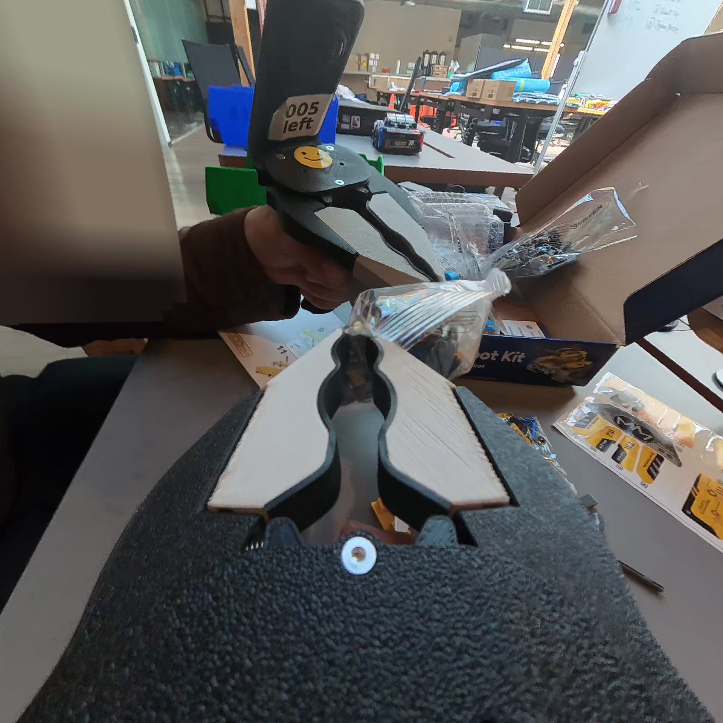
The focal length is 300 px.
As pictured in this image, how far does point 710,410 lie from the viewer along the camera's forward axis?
0.308 m

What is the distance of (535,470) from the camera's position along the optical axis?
0.233ft

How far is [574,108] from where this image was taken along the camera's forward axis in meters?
2.452

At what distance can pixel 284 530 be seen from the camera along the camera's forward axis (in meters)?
0.058

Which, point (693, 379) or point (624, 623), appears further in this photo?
point (693, 379)

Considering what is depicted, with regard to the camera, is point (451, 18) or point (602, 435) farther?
point (451, 18)

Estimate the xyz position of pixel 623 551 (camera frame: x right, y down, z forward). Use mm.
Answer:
(179, 130, 207)

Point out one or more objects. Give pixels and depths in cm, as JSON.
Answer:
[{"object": "bag", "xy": [422, 317], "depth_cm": 12.7}, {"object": "open cardboard kit box", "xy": [586, 273], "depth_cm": 35.3}]

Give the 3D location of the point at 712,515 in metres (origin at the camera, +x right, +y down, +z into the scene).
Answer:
(0.266, 0.117, 0.230)

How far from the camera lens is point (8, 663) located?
0.150m

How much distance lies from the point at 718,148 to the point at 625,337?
228 mm

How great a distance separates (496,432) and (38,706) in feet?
0.304

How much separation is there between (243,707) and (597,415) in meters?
0.354

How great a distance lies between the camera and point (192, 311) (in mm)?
306

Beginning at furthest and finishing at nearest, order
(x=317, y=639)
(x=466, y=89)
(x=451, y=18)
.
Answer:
(x=451, y=18)
(x=466, y=89)
(x=317, y=639)

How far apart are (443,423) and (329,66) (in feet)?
0.672

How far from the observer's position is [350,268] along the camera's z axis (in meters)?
0.178

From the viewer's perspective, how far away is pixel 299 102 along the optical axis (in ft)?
0.592
